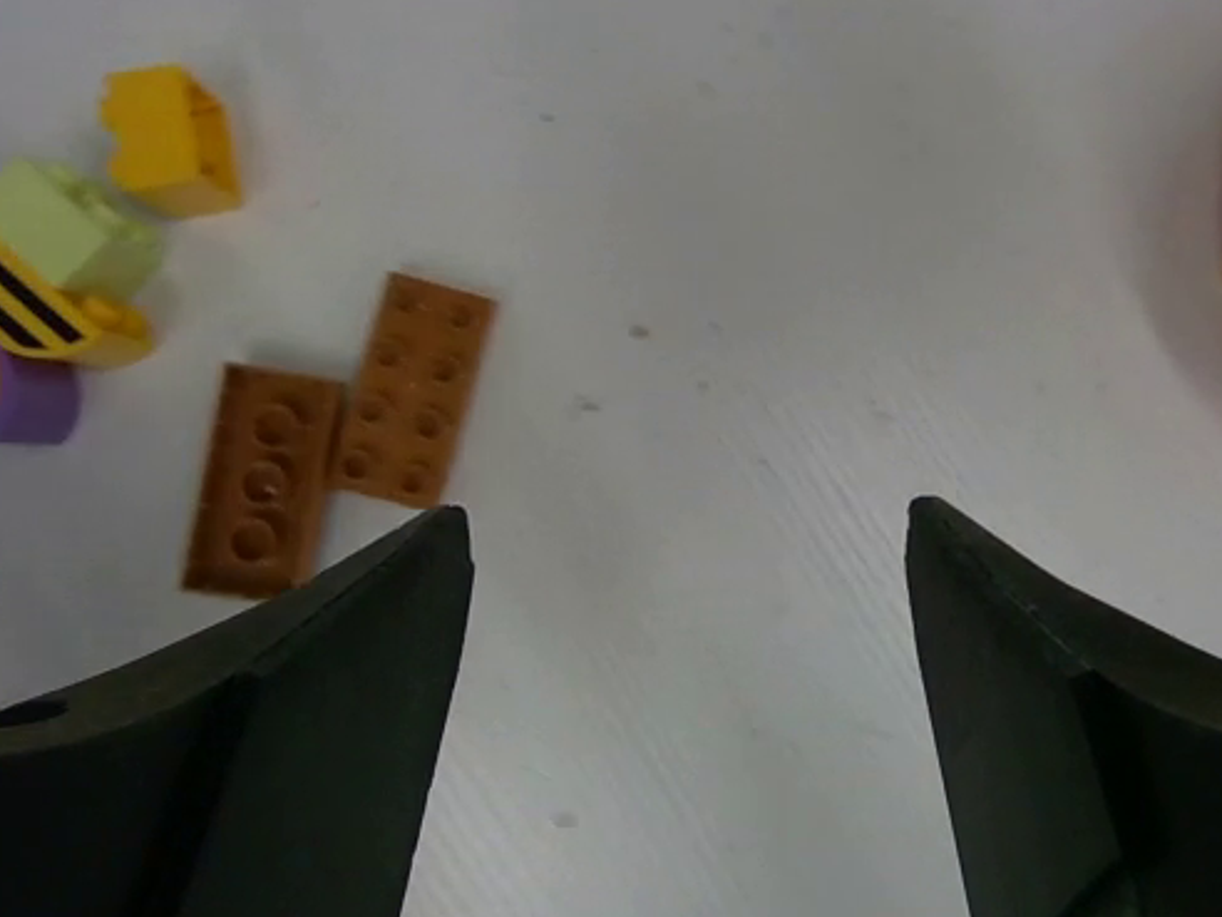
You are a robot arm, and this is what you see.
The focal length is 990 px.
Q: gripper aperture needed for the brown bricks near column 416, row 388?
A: 32 mm
